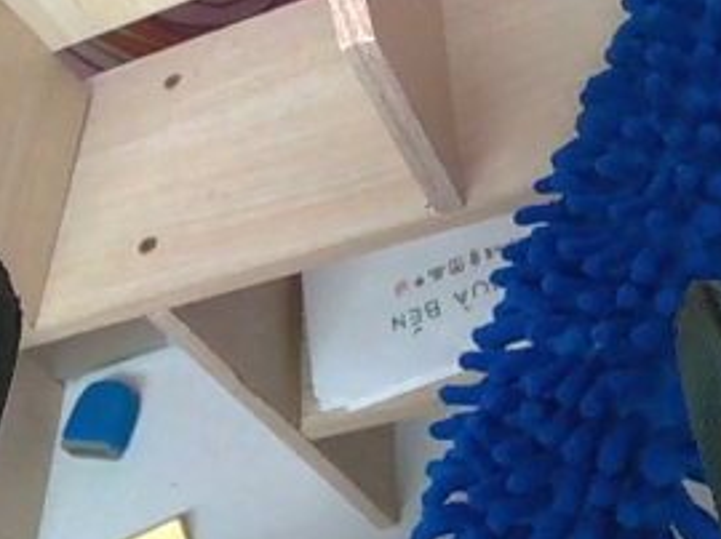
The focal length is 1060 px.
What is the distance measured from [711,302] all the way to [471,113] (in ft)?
0.87

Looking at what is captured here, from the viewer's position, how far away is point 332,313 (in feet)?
1.71

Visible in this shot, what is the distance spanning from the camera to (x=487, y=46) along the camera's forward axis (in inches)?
16.19

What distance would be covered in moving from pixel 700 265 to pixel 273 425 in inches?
10.03

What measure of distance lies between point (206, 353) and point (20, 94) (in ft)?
0.47

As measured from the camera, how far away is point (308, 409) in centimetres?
51.0

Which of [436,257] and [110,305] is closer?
[110,305]

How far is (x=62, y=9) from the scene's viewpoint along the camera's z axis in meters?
0.47

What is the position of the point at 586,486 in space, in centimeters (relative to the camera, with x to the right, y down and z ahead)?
(6.0, 5.8, 28.8)

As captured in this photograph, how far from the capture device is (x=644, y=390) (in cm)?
29.5

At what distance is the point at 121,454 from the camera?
71.2cm

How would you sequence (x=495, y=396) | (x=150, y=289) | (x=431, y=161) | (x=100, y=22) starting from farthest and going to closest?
(x=100, y=22)
(x=150, y=289)
(x=431, y=161)
(x=495, y=396)

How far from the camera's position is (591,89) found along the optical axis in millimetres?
353

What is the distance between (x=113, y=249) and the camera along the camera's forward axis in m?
0.44

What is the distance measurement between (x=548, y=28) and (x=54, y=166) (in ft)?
0.74

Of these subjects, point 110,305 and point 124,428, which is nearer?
point 110,305

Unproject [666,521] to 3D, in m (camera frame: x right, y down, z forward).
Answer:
(0.078, 0.064, 0.277)

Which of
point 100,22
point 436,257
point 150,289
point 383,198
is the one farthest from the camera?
point 436,257

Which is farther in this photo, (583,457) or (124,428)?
(124,428)

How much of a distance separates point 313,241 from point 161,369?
37.1cm

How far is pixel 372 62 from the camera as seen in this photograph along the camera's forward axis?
1.035 feet

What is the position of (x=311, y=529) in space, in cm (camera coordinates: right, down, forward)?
(-2.8, 14.9, 62.4)

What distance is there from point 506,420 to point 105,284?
0.19m
